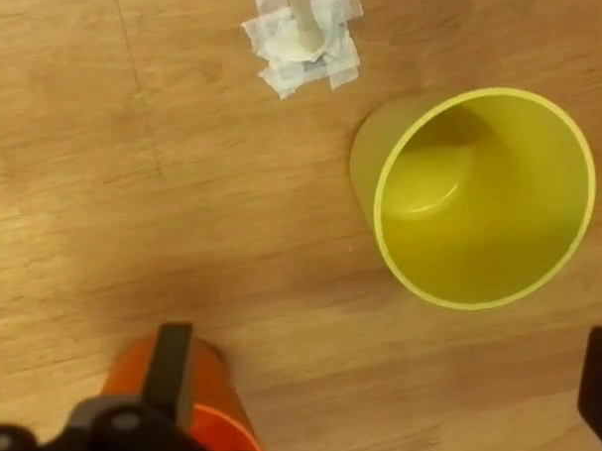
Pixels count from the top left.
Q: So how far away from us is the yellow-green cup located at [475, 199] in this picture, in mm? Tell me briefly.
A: 320 mm.
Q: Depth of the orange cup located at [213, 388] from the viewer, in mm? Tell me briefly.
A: Estimated at 291 mm.
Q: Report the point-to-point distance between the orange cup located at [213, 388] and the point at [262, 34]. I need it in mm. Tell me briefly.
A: Just about 148 mm.
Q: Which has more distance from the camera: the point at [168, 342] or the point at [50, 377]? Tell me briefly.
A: The point at [50, 377] lies farther out.
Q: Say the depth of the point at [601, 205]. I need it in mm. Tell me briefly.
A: The point at [601, 205] sits about 355 mm away.
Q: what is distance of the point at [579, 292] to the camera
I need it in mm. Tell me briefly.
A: Maybe 367 mm.
